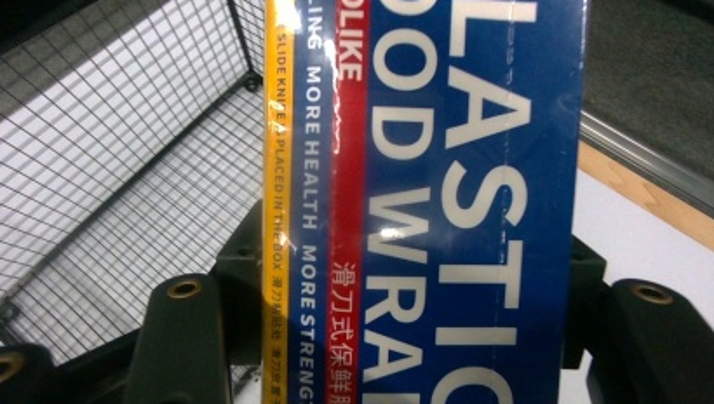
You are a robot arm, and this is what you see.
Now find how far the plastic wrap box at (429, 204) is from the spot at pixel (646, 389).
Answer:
3.7 centimeters
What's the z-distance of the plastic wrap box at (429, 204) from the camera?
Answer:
5.4 centimeters
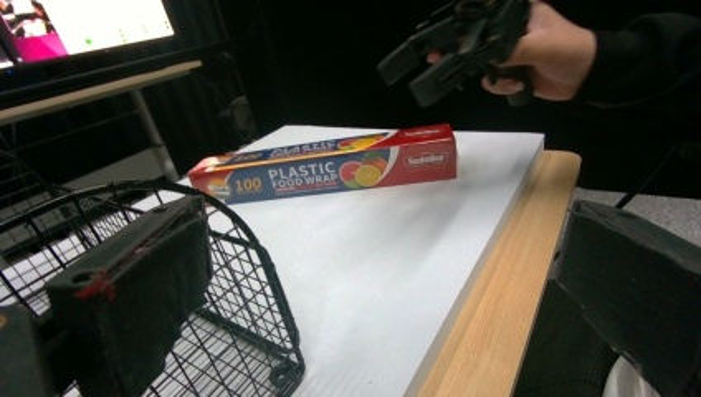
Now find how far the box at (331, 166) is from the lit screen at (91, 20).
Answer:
166.5 centimeters
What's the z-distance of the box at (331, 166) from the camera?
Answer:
44.3 centimeters
